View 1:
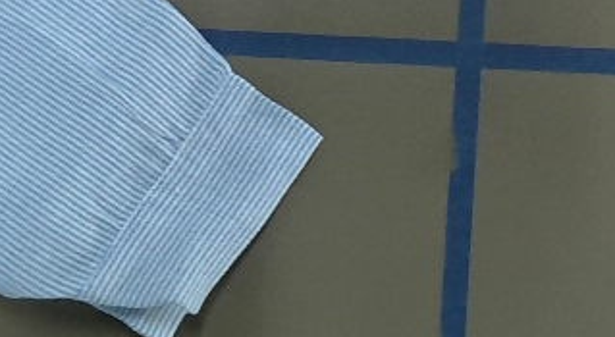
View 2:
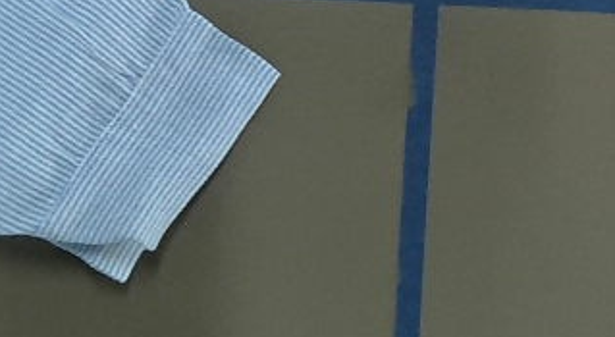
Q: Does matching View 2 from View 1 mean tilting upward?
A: no
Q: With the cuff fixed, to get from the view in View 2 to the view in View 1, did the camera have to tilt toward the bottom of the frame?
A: no
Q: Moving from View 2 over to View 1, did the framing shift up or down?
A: up
